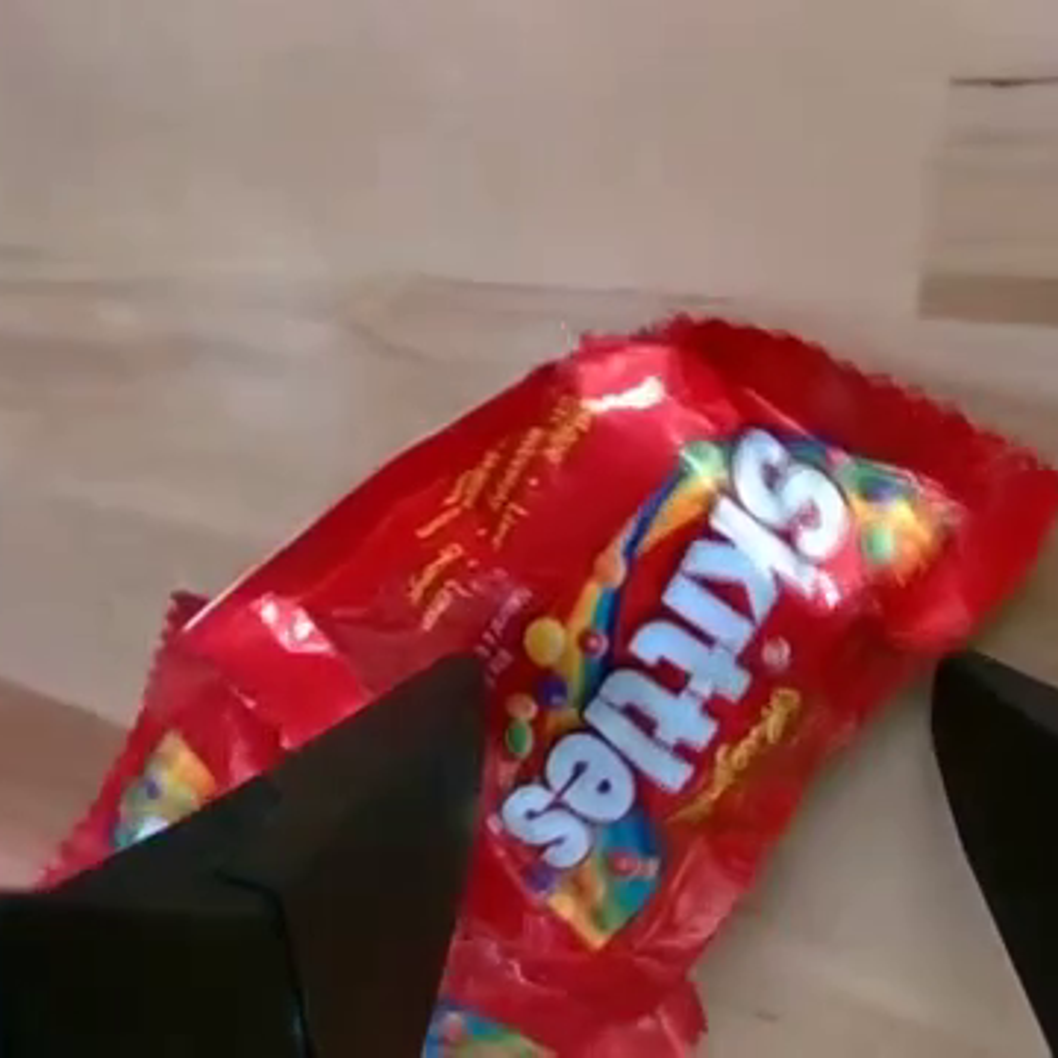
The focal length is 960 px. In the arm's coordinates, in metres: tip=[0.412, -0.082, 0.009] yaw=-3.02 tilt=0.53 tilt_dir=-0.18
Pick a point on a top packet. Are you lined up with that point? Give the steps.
Top packet: pixel (656, 662)
Spot straight below the gripper: (725, 690)
Offset right in the picture ≈ -0.004 m
Offset up in the picture ≈ 0.006 m
Picture right, in the arm's axes = (cos(yaw), sin(yaw)) = (cos(-3.02), sin(-3.02)) = (-0.993, -0.121)
Picture up, in the arm's axes = (-sin(yaw), cos(yaw)) = (0.121, -0.993)
Move = offset right · picture right + offset up · picture up = -0.004 · (-0.993, -0.121) + 0.006 · (0.121, -0.993) = (0.005, -0.005) m
New position = tip + move = (0.412, -0.082) + (0.005, -0.005) = (0.417, -0.087) m
Distance to move = √(0.005² + (-0.005)²) = 0.007 m
Lined up (within 0.02 m)? 0.007 < 0.02, so yes
